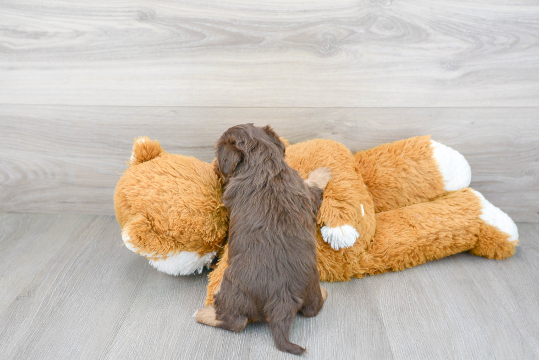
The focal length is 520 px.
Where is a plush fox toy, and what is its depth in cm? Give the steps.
Pixel: (351, 216)
Endpoints: (114, 205), (510, 219)
Span in pixels = √((510 - 114)² + (219 - 205)²) = 396 px
True span ≈ 55.0 cm
Distance = focal length · true span / span in pixels = 520 · 55.0 / 396 = 72.2 cm
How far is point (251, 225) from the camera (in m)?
0.61
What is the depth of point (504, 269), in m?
0.74
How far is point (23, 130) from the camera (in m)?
0.85
